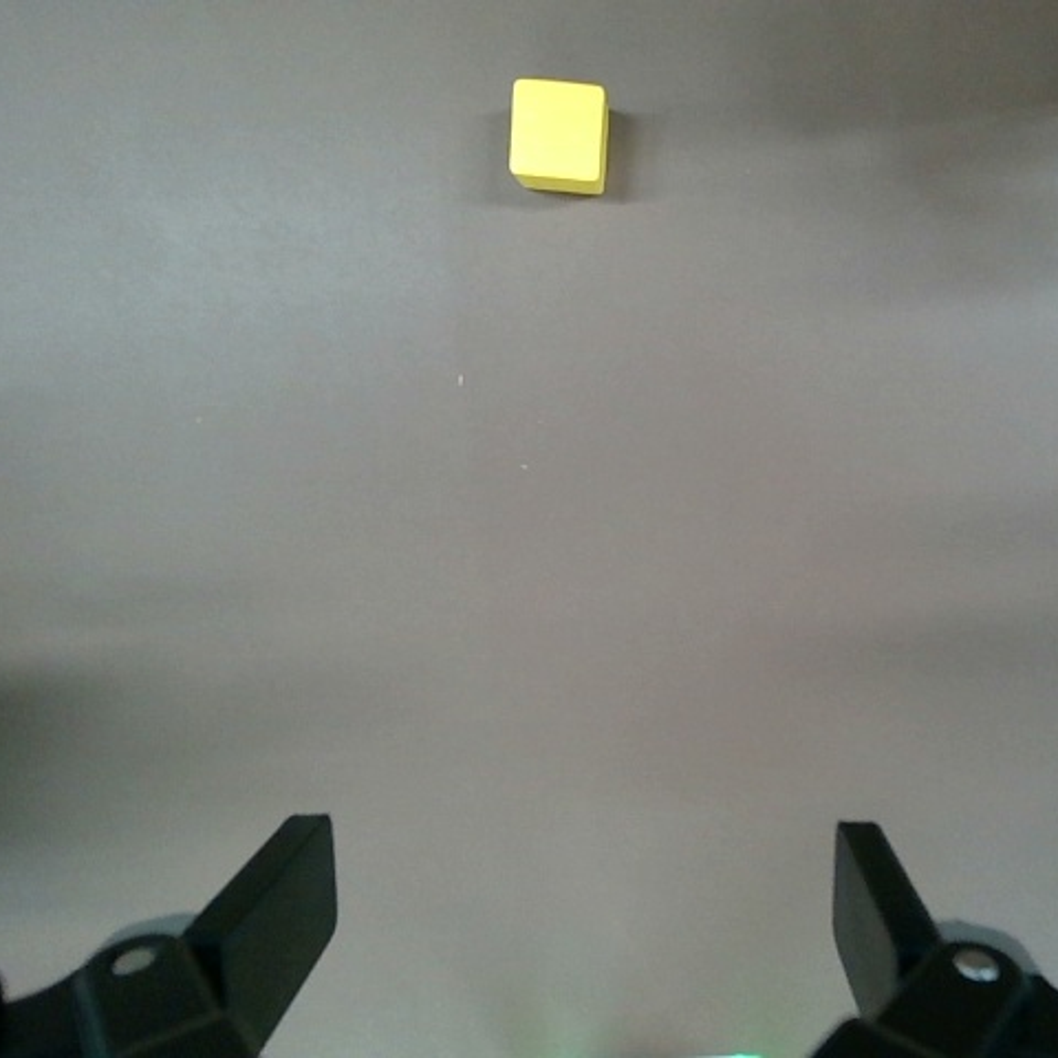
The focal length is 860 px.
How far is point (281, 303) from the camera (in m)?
0.530
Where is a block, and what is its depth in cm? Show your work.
Pixel: (556, 135)
Edge pixels: (511, 133), (607, 139)
Size in pixels = √((607 - 511)² + (139 - 133)²) = 96 px
True size ≈ 5.2 cm
Depth = focal length · true size / size in pixels = 860 · 5.2 / 96 = 46.6 cm
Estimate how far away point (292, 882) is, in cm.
13.2
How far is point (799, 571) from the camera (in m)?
0.566
